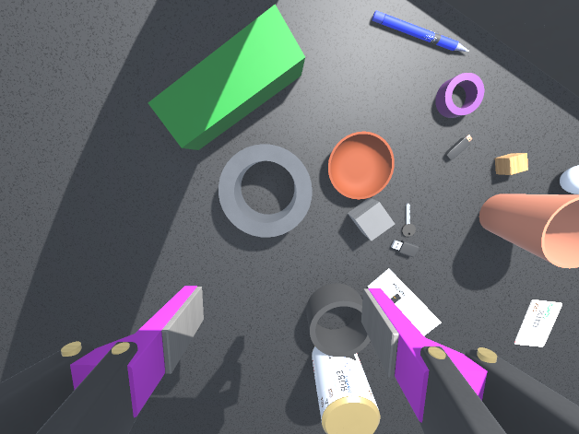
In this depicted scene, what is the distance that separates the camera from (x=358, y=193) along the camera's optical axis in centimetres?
32.4

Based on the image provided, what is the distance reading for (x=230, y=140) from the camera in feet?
1.039

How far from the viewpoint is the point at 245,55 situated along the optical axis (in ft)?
0.802

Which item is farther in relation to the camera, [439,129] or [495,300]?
[495,300]

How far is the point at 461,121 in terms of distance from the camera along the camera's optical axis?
320 mm

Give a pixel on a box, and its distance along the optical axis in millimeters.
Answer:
(406, 301), 306 millimeters

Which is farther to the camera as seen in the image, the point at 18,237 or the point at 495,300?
the point at 495,300

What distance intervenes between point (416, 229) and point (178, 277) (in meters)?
0.368

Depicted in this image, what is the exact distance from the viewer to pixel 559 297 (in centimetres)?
38.9

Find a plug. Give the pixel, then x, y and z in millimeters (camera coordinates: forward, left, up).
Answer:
[405, 248], at (350, -170, -46)

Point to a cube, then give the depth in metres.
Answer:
[371,218], 0.309 metres

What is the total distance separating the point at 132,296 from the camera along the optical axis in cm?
36.6

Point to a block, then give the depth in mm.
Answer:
(230, 81), 250 mm

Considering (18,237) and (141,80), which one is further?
(18,237)

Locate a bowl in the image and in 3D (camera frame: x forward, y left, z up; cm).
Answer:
(360, 165), at (32.6, -9.8, 7.1)

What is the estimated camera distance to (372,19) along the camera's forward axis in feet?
0.932

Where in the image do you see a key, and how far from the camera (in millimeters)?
(407,225), 349 millimeters

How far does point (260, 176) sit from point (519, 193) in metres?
0.376

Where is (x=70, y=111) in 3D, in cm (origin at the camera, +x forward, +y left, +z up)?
(30.2, 28.4, 13.7)

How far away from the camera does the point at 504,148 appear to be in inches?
13.01

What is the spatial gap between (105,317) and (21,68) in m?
0.357

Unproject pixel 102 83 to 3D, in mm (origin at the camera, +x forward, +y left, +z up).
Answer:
(296, 237, 170)

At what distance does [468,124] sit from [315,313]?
0.332m
